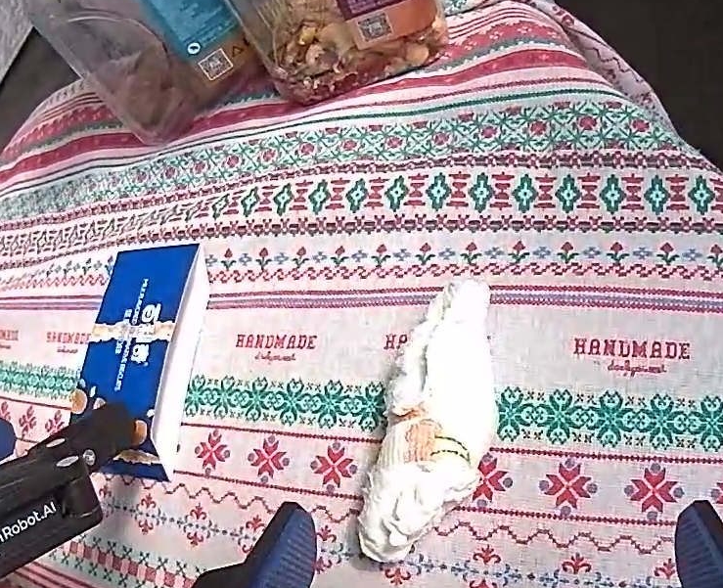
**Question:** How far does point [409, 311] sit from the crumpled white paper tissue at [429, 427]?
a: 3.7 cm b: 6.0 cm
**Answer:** b

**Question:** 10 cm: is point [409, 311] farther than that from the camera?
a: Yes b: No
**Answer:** a

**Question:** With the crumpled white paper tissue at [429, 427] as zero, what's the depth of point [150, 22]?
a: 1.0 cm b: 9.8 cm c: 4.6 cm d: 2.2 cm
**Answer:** b

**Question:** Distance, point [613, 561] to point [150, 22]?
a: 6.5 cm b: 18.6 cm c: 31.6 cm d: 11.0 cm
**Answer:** c

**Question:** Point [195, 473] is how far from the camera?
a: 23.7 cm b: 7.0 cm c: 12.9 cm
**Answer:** a

